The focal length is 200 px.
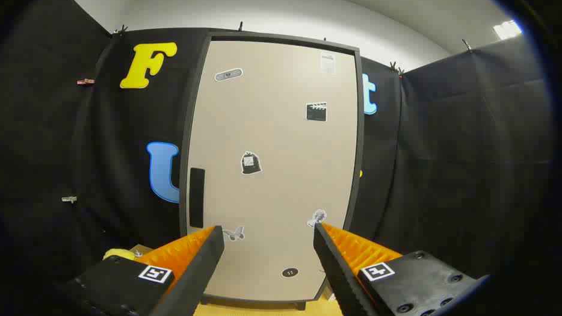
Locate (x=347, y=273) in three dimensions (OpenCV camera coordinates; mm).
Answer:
(37, 72, 85)

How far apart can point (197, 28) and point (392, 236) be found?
5.773ft

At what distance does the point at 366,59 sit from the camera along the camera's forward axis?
3.406 feet

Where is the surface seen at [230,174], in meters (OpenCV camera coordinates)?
(-0.100, 0.040, 0.385)

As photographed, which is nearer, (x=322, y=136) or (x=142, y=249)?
(x=322, y=136)

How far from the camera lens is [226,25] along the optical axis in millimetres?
847

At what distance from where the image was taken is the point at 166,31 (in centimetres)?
73.5

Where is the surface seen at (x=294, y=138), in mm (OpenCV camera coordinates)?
(27, -44, 392)

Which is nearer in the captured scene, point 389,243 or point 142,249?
point 142,249

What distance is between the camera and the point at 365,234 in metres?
1.05

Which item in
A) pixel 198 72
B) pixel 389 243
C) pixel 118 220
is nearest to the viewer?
pixel 198 72

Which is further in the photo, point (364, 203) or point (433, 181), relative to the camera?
point (364, 203)

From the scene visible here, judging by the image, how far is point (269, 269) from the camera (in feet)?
1.33

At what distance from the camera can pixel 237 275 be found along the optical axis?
0.40m

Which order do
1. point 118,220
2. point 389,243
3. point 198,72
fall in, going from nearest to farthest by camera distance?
point 198,72, point 118,220, point 389,243

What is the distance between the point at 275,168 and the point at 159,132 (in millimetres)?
654

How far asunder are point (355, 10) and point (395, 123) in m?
1.13

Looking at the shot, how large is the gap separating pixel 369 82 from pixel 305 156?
946mm

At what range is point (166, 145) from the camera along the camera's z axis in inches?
29.05

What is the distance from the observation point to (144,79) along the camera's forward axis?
2.352 ft

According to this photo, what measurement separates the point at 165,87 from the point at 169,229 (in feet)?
2.50

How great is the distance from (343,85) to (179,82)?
0.75 m

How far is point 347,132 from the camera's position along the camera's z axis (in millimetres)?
404
